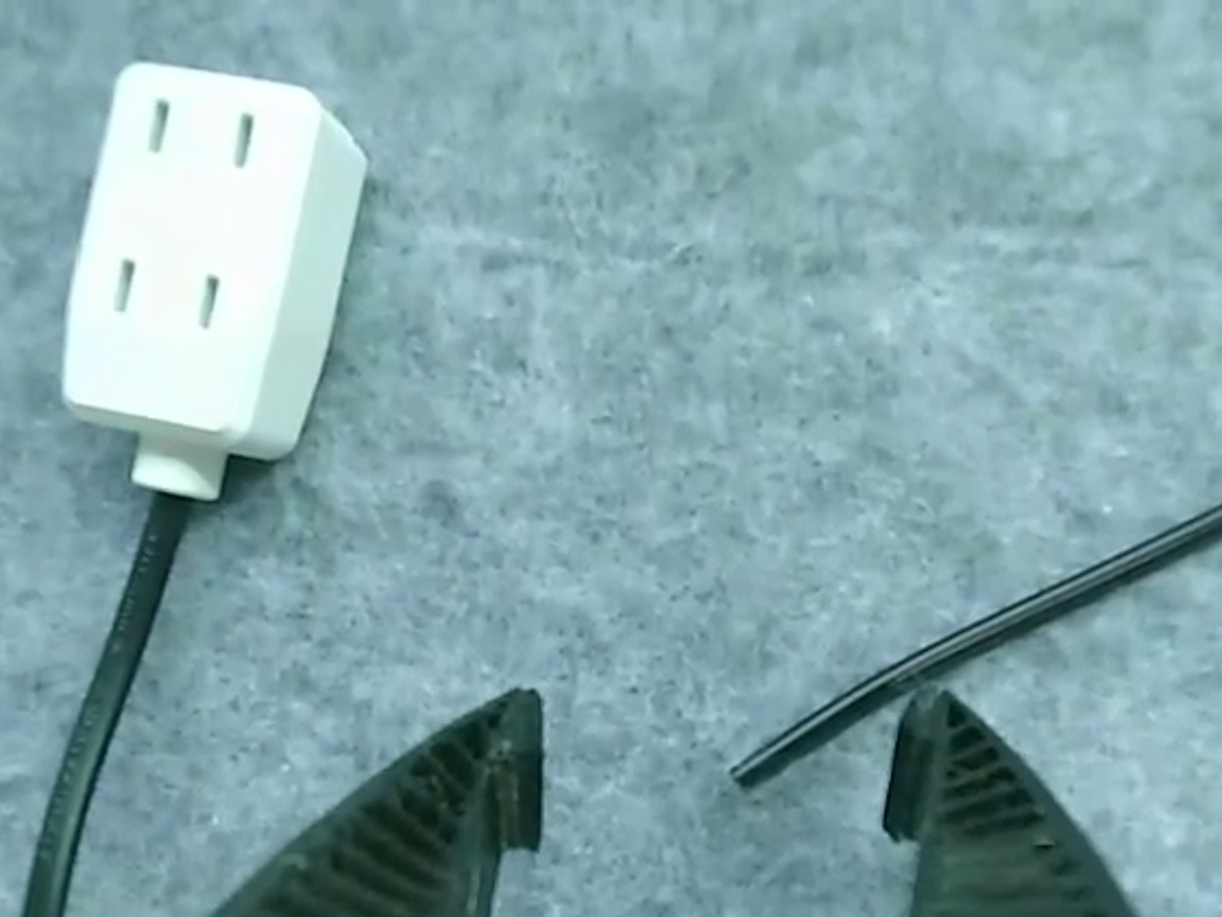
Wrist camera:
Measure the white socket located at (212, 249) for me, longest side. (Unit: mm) 58 mm
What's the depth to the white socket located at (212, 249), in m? 0.132 m
